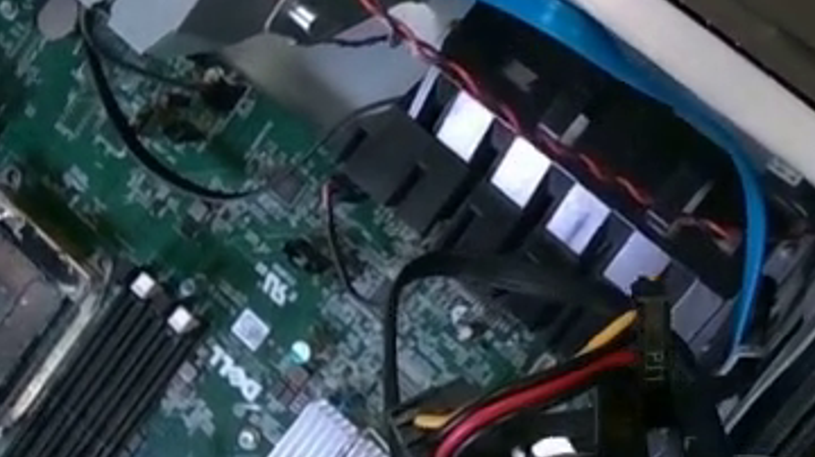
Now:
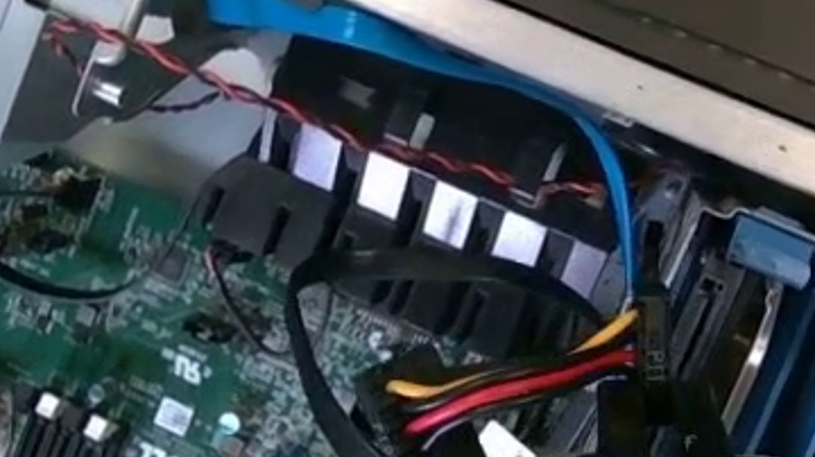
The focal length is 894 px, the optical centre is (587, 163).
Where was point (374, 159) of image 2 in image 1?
[520, 144]
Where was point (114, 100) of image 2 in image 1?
[305, 25]
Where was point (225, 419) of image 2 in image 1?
[297, 347]
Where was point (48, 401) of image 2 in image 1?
[144, 281]
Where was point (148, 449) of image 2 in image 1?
[219, 352]
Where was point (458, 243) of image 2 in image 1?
[578, 248]
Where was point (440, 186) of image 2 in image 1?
[577, 188]
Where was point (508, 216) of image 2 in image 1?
[635, 235]
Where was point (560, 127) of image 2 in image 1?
[715, 163]
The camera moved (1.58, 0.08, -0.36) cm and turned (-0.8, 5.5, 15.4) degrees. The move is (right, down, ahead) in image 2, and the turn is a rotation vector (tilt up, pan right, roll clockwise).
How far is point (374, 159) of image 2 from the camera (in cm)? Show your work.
Match in image 1: (520, 144)
Lens distortion: small
With the camera's turn undone = (520, 144) rotated by (0.8, -5.5, -15.4) degrees = (429, 162)
Disparity in x = 429 - 374 = 55 px
Pixels from centre = 429 - 587 = -158 px
Depth = (focal length * move right - pixels from centre * move ahead) / disparity = (894 * 1.58 - (-158) * (-0.36)) / 55 = (1412.52 - 56.88) / 55 = 1355.64 / 55 = 24.6 cm
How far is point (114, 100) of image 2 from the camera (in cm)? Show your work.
Match in image 1: (305, 25)
Lens distortion: small
With the camera's turn undone = (305, 25) rotated by (0.8, -5.5, -15.4) degrees = (178, 102)
Disparity in x = 178 - 114 = 64 px
Pixels from centre = 178 - 587 = -409 px
Depth = (focal length * move right - pixels from centre * move ahead) / disparity = (894 * 1.58 - (-409) * (-0.36)) / 64 = (1412.52 - 147.24) / 64 = 1265.28 / 64 = 19.8 cm
